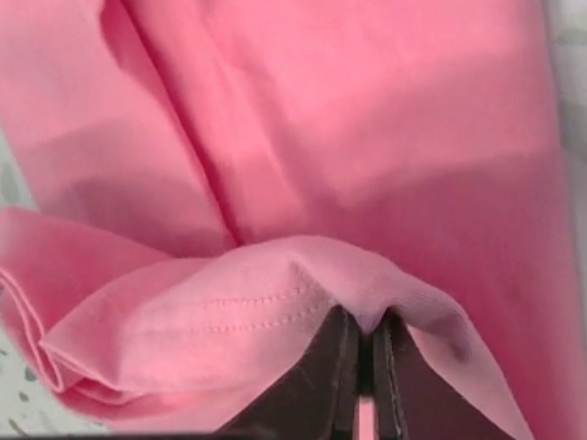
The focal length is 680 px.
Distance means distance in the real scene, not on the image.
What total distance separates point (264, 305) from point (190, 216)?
0.090 m

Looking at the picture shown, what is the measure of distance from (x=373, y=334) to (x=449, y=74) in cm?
8.0

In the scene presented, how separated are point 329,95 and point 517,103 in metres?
0.055

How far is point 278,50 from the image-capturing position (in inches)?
7.85

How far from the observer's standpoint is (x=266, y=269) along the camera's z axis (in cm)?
15.9

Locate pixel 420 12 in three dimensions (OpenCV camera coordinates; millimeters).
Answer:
(32, -53, 170)

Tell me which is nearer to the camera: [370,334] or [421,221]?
[370,334]

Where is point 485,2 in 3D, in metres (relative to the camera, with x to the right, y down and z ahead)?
(0.046, -0.053, 0.160)

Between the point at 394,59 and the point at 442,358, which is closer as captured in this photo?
the point at 442,358

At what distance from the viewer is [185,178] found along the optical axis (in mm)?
240

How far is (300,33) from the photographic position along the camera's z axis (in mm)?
193

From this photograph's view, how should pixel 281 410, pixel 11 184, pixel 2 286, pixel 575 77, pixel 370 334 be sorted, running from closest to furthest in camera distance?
pixel 281 410 → pixel 370 334 → pixel 575 77 → pixel 2 286 → pixel 11 184

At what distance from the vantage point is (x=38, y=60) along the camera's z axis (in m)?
0.259

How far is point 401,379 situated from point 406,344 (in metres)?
0.017

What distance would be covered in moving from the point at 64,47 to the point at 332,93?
0.107 m

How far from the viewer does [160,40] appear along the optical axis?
0.734 feet

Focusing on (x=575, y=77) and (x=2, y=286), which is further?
(x=2, y=286)

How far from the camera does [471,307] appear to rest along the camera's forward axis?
19.5cm

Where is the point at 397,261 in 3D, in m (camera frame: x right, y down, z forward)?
(0.032, 0.013, 0.203)

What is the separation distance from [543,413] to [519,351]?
2.3 centimetres

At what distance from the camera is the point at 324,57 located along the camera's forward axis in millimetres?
192

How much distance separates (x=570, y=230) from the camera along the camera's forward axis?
0.581 feet

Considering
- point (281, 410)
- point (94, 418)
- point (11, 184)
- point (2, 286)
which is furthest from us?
point (11, 184)
